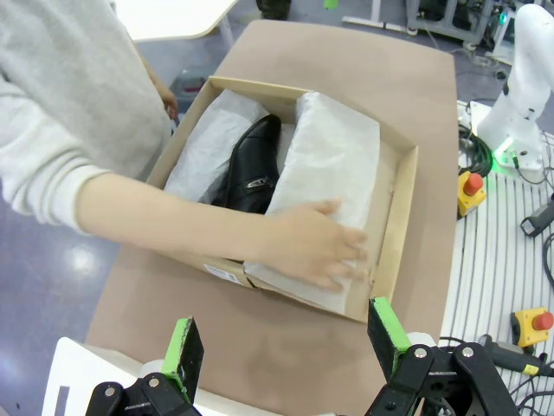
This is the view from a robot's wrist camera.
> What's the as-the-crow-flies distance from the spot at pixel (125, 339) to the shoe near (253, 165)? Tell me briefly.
37.0 cm
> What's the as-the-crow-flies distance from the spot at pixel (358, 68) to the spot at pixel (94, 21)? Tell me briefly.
57.6 cm
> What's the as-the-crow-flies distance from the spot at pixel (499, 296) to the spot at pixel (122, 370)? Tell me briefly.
68.3 cm
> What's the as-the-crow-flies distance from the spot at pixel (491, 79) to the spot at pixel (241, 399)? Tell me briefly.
245.5 cm
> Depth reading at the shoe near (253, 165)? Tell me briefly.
Somewhere near 46.5 cm.
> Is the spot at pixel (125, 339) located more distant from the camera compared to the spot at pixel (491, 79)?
Nope.
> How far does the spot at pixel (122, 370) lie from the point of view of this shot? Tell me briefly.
Maybe 32.9 cm.
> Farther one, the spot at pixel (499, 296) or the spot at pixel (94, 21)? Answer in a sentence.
The spot at pixel (499, 296) lies farther out.
